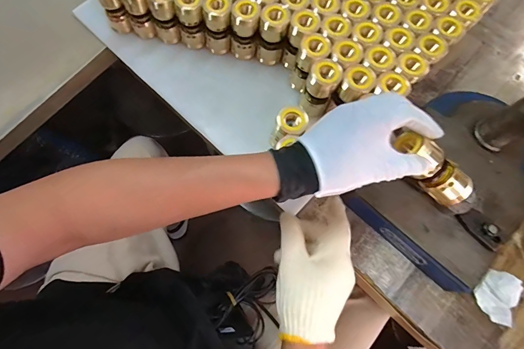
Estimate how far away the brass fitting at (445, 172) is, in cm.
35.2
